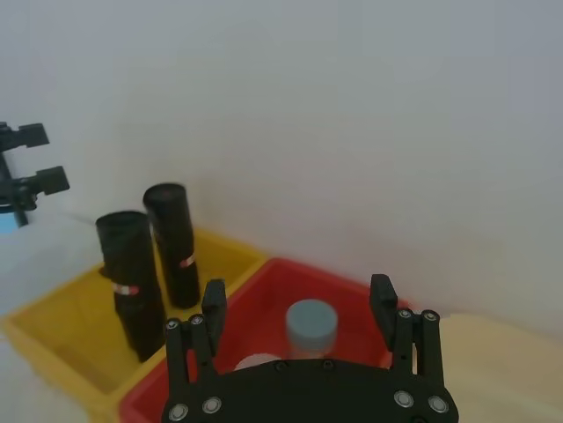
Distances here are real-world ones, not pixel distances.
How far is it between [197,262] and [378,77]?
35.8 cm

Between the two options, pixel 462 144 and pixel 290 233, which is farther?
pixel 290 233

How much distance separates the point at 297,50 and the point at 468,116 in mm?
175

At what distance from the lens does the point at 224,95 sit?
42.4 centimetres

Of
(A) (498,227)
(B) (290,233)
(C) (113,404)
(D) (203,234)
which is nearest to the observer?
(C) (113,404)

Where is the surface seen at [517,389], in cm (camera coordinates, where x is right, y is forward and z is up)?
(22.0, 32.1, -16.7)

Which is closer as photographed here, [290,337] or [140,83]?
[290,337]

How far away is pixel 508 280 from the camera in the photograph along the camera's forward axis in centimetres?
32.3

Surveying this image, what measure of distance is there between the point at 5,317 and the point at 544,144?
525mm

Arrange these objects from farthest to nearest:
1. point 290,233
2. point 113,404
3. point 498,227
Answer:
point 290,233, point 498,227, point 113,404

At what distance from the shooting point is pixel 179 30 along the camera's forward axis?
41.4 cm

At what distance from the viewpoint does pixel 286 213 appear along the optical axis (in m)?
0.444

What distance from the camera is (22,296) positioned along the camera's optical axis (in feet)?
1.595

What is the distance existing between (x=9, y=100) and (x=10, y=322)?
54.1cm

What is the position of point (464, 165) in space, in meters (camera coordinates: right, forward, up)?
(0.161, 0.306, 0.041)

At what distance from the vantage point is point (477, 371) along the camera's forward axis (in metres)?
0.333

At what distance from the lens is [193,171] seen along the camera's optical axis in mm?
509

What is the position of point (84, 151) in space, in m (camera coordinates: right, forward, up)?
(-0.357, 0.615, 0.108)

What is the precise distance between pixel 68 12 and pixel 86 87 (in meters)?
0.102

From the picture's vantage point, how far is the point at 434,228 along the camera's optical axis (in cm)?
34.3

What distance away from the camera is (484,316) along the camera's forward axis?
0.350m

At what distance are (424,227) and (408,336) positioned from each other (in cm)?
23.1

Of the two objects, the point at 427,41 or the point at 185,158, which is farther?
the point at 185,158
